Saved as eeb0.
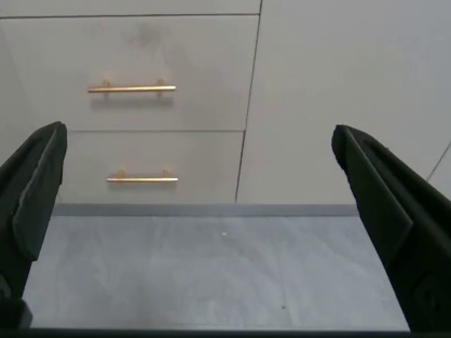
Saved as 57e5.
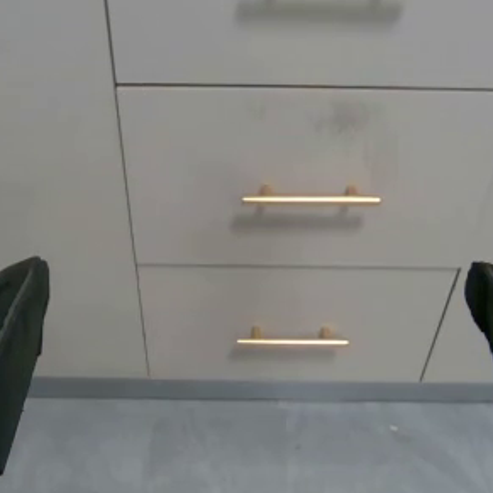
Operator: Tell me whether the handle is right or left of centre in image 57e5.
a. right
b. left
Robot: a
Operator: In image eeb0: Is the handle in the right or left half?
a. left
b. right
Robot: a
